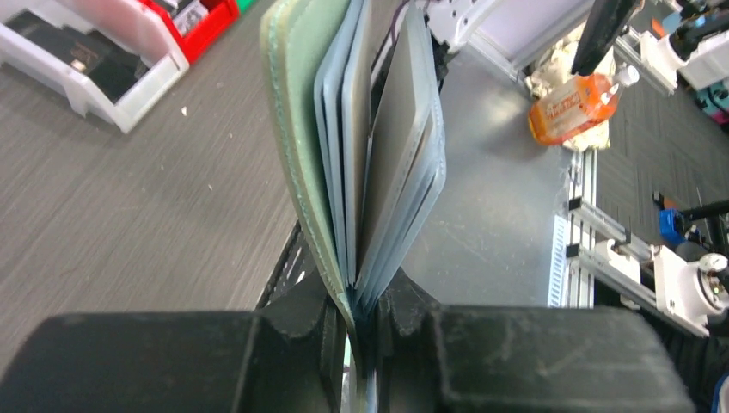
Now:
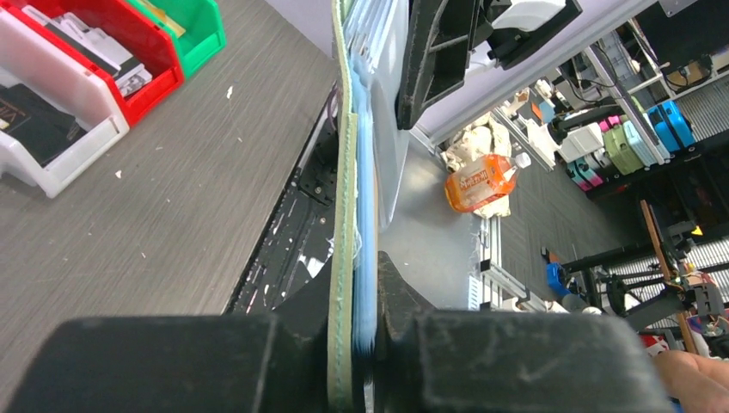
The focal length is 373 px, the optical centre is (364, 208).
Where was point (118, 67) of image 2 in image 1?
[175, 4]
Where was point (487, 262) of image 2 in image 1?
[578, 200]
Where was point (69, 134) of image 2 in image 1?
[136, 73]
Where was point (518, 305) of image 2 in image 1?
[616, 248]
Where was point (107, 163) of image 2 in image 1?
[173, 100]
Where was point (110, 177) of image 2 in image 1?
[177, 114]
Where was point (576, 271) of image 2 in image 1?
[699, 218]
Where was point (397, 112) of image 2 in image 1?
moved
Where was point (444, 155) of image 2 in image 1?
[529, 80]
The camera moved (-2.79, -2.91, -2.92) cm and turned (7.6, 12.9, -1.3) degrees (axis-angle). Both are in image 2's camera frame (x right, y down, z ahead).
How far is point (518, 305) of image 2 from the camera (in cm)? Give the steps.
Same point in image 1: (616, 248)
Lens distortion: small
Without the rotation = (616, 248) rotated by (-7.6, -12.9, 1.3) degrees = (511, 296)
Disparity in y = 296 − 305 = -9 px, too small to triangulate
Depth ≈ 93.3 cm
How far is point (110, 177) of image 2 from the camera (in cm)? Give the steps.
Same point in image 1: (177, 114)
Lens distortion: small
Without the rotation = (177, 114) rotated by (-7.6, -12.9, 1.3) degrees = (66, 149)
Disparity in x = 66 − 110 = -44 px
Pixels from centre = 66 − 364 = -298 px
Depth = (focal length × move right − pixels from centre × move ahead) ÷ disparity = (373 × (-2.79) − (-298) × (-2.92)) ÷ (-44) = (-1040.67 − 870.16) ÷ (-44) = -1910.83 ÷ (-44) = 43.4 cm
